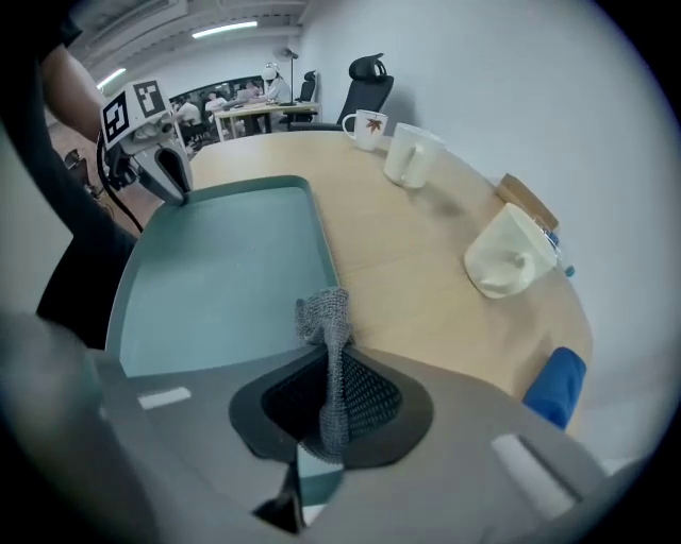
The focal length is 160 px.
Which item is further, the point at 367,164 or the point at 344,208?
the point at 367,164

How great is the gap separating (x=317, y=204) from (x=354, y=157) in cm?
20.6

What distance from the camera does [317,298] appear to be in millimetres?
120

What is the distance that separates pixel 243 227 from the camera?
17.0 centimetres

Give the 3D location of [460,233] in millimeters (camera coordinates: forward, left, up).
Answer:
(217, -193, 55)

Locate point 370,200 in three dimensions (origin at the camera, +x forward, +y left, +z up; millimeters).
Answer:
(228, -48, 101)

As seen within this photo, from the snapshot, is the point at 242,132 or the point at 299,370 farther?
the point at 242,132

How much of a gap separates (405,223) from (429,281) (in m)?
0.09

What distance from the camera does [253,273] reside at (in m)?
0.14

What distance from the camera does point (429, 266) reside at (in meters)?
0.17

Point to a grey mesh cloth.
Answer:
(325, 315)

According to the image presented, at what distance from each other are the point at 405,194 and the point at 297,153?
249mm

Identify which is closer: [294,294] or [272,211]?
[294,294]

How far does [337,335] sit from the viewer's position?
0.337 ft

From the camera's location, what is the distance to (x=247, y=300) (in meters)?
0.13

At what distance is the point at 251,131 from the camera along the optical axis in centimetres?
124.1

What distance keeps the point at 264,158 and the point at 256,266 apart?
10.87 inches

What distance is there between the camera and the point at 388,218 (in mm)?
209
